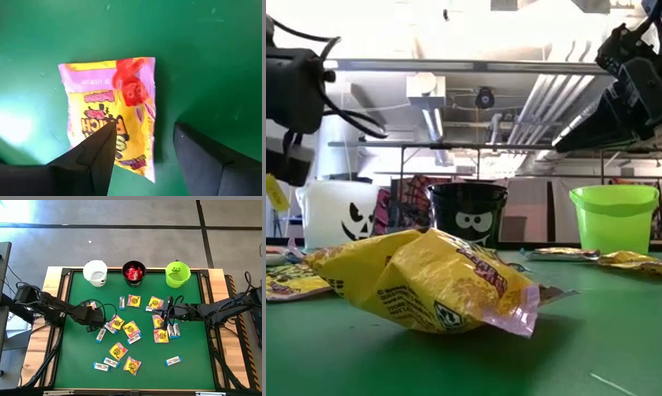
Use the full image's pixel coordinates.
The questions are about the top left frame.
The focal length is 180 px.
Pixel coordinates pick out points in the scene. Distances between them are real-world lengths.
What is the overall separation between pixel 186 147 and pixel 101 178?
42 millimetres

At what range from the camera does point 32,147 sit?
0.627ft

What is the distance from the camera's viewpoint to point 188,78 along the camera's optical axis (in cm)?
9.3

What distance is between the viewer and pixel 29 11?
139 millimetres

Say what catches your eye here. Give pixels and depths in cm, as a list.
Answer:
- yellow-and-pink pack [111,117]: 11.0 cm

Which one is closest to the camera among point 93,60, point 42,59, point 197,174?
point 197,174

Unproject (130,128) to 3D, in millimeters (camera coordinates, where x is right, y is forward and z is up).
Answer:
(0, 107, -19)

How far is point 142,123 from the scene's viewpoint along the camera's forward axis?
104mm

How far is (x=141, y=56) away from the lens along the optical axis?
0.337 feet

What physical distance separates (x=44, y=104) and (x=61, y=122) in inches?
0.98

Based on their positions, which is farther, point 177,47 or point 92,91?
point 92,91

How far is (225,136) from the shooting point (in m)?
0.09

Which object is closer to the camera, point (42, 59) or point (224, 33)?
point (224, 33)

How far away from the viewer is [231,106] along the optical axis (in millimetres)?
86

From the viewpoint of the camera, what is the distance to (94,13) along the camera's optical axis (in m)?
0.11

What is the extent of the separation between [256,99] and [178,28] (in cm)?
5.0

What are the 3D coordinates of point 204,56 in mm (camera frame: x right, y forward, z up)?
(36, 87, 21)
